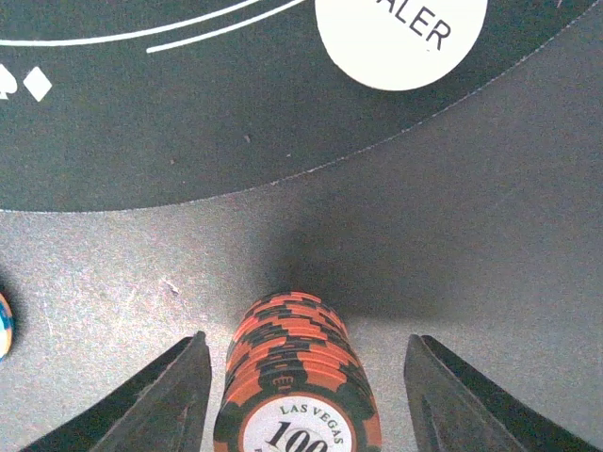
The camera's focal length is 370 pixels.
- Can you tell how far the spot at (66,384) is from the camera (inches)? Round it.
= 5
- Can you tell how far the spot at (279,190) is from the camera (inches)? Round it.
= 5
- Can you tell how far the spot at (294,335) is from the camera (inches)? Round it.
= 4
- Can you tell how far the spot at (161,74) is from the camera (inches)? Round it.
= 4
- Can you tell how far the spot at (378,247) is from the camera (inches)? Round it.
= 5
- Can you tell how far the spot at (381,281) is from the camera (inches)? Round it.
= 5
